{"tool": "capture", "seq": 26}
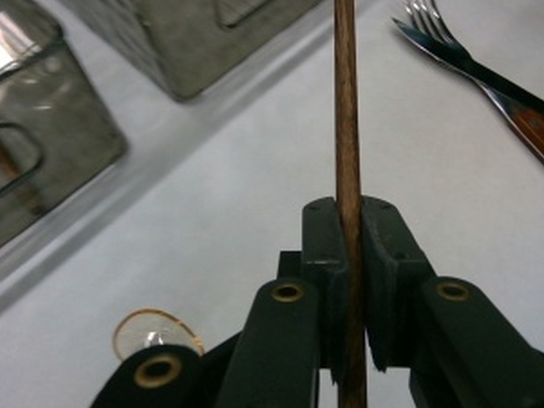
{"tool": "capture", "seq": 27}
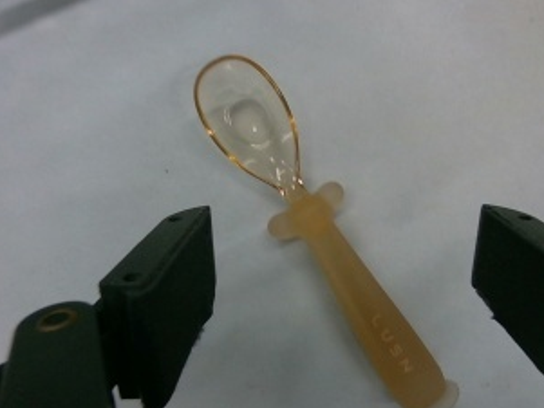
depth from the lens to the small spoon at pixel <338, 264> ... 13.0 cm.
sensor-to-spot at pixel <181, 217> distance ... 9.4 cm.
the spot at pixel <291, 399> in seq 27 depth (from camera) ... 13.0 cm.
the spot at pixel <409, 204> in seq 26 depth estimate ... 19.7 cm.
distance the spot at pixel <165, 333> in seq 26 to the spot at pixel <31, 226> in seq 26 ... 8.5 cm.
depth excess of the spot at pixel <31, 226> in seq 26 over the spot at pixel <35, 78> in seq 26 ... 5.4 cm.
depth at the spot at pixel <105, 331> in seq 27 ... 6.8 cm.
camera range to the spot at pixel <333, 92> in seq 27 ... 14.0 cm.
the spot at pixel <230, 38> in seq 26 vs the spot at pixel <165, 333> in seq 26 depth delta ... 3.4 cm.
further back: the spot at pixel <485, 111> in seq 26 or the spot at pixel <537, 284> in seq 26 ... The spot at pixel <485, 111> in seq 26.
